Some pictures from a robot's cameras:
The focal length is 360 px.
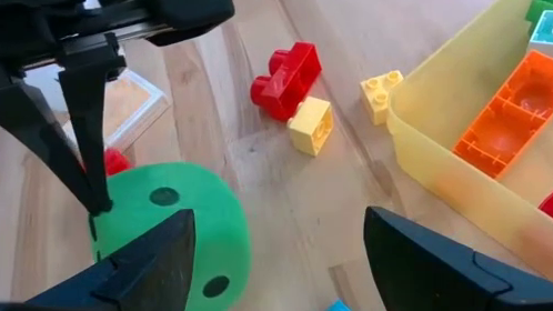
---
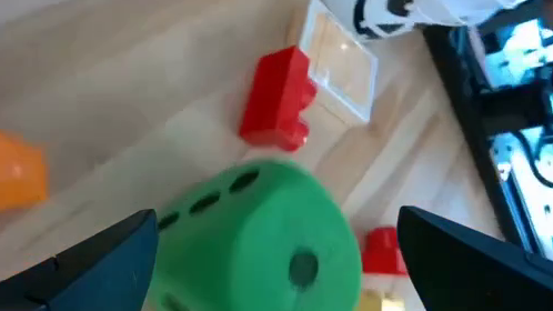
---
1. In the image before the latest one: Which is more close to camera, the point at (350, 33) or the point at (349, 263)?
point at (349, 263)
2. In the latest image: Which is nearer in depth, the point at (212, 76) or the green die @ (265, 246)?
green die @ (265, 246)
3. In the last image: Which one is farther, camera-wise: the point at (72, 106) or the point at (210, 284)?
point at (72, 106)
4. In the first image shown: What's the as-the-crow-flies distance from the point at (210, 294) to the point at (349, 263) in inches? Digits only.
3.8
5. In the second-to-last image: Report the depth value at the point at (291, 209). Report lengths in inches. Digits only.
10.8
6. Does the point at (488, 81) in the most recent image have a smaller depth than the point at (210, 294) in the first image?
no
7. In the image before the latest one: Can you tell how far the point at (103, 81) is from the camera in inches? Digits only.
6.3
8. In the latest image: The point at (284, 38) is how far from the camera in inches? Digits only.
11.1
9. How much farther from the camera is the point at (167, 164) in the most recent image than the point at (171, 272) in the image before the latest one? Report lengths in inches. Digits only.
4.7
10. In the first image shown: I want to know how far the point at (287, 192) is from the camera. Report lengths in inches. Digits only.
11.1
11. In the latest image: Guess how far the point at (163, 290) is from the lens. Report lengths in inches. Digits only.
5.8
